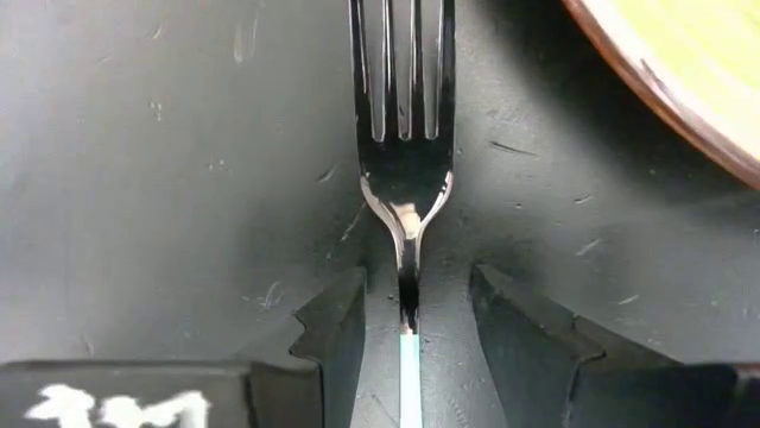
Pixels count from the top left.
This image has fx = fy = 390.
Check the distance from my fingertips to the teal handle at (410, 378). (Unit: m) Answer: approx. 0.029 m
